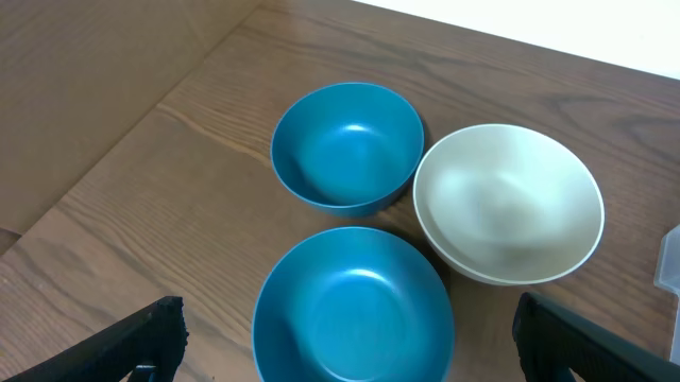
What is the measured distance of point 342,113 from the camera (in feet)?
1.465

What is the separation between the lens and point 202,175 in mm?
458

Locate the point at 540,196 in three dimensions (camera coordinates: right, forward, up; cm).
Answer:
(21.4, 37.3, -0.5)

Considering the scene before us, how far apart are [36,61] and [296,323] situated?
419mm

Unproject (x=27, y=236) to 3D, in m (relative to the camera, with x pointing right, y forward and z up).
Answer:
(-0.411, 0.444, -0.058)

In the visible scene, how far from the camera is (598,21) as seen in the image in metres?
0.439

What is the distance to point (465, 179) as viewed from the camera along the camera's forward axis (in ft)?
1.315

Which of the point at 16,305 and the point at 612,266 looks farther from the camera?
the point at 16,305

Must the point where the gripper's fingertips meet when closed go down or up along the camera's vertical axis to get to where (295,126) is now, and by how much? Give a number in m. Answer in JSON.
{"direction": "up", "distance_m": 0.114}

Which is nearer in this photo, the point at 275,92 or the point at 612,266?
the point at 612,266

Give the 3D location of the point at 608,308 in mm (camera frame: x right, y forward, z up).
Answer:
(251, 323, -110)

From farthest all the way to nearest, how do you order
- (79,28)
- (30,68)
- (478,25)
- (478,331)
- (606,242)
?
(478,25), (79,28), (30,68), (606,242), (478,331)

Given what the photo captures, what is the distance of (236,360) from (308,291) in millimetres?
98

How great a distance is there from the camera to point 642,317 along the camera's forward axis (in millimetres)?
316

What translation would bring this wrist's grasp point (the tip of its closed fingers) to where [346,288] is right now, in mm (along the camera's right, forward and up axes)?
(5, 261, -66)

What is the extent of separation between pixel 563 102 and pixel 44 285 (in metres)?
0.684

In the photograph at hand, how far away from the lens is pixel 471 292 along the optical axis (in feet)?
1.136

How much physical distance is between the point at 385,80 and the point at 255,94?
195mm

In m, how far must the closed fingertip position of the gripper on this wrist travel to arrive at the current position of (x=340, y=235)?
0.234

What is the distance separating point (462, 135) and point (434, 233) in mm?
111

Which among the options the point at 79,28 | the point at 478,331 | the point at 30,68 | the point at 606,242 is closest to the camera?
the point at 478,331

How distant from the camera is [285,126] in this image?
1.359 feet

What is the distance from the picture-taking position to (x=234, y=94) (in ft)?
1.730

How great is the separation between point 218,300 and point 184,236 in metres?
0.097

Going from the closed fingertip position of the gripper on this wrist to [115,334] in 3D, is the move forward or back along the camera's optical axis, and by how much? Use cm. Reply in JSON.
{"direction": "back", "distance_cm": 2.5}

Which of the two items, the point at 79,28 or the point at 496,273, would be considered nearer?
the point at 496,273

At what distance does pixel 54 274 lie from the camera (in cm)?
41.3
